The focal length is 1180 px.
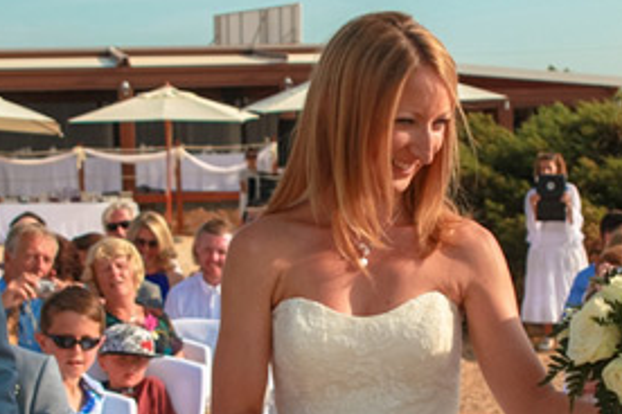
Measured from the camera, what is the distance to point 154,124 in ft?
117

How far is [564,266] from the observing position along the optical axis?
1478 cm

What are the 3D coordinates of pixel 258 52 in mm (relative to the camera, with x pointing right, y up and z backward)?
(-1575, 4579, -35402)

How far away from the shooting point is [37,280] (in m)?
7.44

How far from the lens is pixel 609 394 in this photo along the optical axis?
222cm

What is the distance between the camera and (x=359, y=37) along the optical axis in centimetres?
274

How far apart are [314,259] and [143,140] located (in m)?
33.2

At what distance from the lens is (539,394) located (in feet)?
9.18

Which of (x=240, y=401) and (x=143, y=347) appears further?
(x=143, y=347)

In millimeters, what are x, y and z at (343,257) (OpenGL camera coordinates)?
(78, -121, -2798)

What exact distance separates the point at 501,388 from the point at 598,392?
61cm

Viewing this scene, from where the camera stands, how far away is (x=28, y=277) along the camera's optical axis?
738 centimetres

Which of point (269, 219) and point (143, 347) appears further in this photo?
point (143, 347)

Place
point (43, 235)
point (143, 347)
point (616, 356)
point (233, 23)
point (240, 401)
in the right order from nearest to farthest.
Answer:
1. point (616, 356)
2. point (240, 401)
3. point (143, 347)
4. point (43, 235)
5. point (233, 23)

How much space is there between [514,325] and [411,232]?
34 cm

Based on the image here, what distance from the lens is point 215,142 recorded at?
122 feet

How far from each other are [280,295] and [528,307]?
12621 mm

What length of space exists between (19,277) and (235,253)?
4.90 metres

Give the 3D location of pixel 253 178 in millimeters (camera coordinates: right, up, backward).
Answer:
(-1398, 677, -28750)

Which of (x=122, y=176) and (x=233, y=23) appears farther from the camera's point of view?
(x=233, y=23)

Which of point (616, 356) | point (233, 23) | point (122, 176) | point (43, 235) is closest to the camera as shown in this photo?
point (616, 356)

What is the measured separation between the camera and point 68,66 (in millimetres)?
33198

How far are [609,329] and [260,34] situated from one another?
4220 cm
